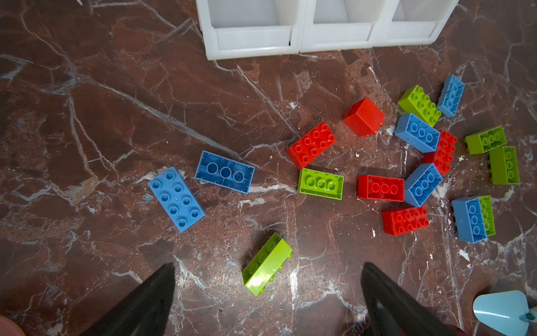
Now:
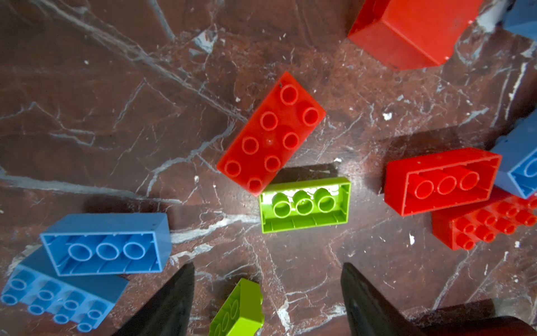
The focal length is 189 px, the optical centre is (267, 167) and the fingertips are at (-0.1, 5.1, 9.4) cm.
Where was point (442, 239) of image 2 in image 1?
[389, 232]
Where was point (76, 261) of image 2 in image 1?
[207, 173]
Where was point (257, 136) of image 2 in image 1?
[311, 138]
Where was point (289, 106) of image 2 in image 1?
[324, 131]
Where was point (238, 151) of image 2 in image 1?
[301, 142]
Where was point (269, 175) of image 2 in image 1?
[312, 156]
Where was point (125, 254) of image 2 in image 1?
[233, 177]
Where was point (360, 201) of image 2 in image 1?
[346, 195]
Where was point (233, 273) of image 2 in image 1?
[271, 226]
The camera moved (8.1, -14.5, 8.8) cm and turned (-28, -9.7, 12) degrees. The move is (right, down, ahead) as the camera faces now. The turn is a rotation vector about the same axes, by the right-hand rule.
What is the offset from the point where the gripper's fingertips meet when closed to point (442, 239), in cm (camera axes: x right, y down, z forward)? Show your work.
Match in image 1: (389, 232)
Lens distortion: small
Without the rotation = (389, 232) rotated by (28, 9.7, -12) degrees = (441, 106)
Disparity in y = 106 - 239 = -133 px
Pixels from centre = 106 - 167 = -61 px
Depth = (focal length * move down - pixels from centre * move ahead) / disparity = (189 * (-14.5) - (-61) * 8.8) / (-133) = (-2740.5 - (-536.8)) / (-133) = -2203.7 / (-133) = 16.6 cm
Right of the camera ~ 15.5 cm
Down from the camera ~ 5.9 cm
From the fingertips = (right, down, depth) - fingertips = (15.5, 5.9, 16.6) - (-0.1, 5.1, 9.4) = (15.6, 0.8, 7.2) cm
If I closed now, would that point be between the fingertips? no
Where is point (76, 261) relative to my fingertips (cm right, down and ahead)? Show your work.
Match in image 1: (207, 173)
Lens distortion: small
Without the rotation = (207, 173) rotated by (28, 9.7, -12) degrees = (230, 87)
Disparity in y = 87 - 261 = -174 px
Pixels from centre = 87 - 167 = -80 px
Depth = (focal length * move down - pixels from centre * move ahead) / disparity = (189 * (-14.5) - (-80) * 8.8) / (-174) = (-2740.5 - (-704)) / (-174) = -2036.5 / (-174) = 11.7 cm
Right of the camera ~ -11.9 cm
Down from the camera ~ 5.5 cm
From the fingertips = (right, down, depth) - fingertips = (-11.9, 5.5, 11.7) - (-0.1, 5.1, 9.4) = (-11.8, 0.4, 2.3) cm
If I closed now, would that point be between the fingertips? no
